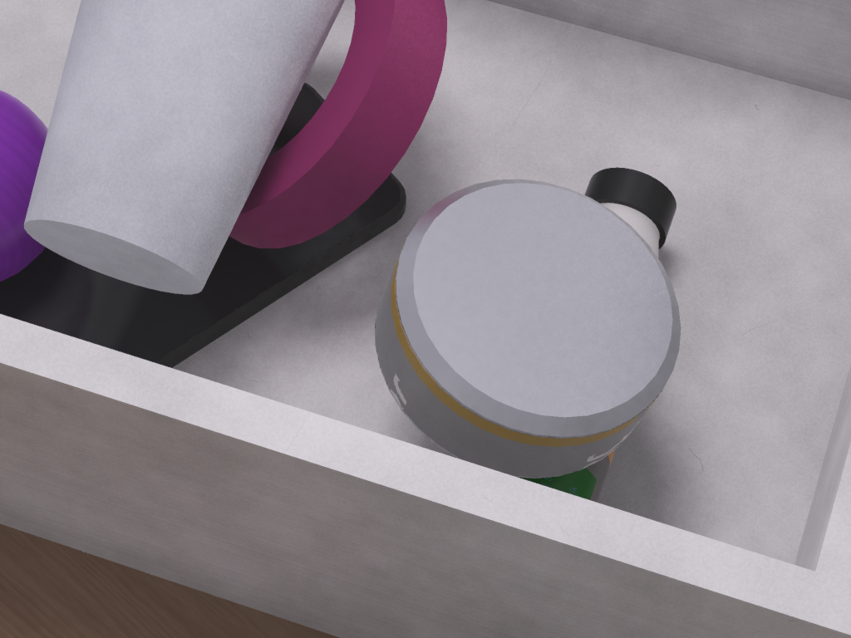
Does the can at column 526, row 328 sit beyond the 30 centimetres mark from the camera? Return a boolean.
True
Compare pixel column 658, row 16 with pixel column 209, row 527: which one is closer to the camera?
Pixel column 209, row 527.
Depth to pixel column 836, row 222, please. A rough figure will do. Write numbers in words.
Sixty-eight centimetres.
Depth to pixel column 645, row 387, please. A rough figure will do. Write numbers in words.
Fifty-six centimetres.
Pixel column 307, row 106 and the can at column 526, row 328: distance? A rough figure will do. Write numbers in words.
Seventeen centimetres.
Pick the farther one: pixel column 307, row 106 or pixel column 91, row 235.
Pixel column 307, row 106.
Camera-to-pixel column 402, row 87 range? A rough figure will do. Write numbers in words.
Sixty centimetres.
